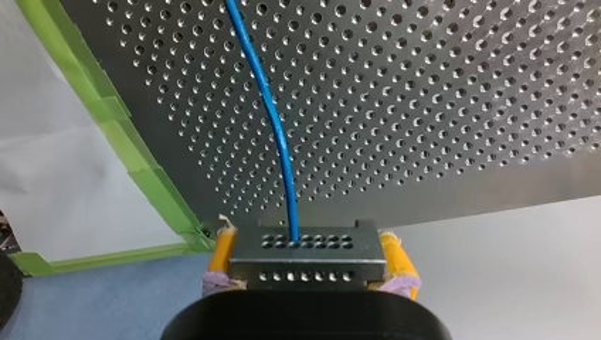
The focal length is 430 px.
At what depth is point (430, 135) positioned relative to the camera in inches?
16.07

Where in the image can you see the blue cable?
(275,121)

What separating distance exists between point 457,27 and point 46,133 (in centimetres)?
42.7

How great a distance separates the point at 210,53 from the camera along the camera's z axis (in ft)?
1.25

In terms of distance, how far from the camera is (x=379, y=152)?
428 mm

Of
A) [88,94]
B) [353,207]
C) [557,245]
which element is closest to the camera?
[88,94]

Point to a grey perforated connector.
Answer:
(305, 259)

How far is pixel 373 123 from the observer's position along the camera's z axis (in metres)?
0.41

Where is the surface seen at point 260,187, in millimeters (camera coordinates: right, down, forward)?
(-48, 6, 481)

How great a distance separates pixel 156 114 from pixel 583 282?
0.59 meters

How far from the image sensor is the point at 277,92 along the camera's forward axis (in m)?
0.39

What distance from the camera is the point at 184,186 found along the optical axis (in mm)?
491

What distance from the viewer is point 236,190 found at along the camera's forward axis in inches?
19.10

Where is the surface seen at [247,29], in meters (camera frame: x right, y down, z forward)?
(-0.046, -0.128, 0.356)

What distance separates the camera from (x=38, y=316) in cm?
73.6

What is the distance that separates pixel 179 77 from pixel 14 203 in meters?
0.35

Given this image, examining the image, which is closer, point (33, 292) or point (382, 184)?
point (382, 184)

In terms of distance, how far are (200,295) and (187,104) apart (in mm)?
404

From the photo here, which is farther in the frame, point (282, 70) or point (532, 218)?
point (532, 218)
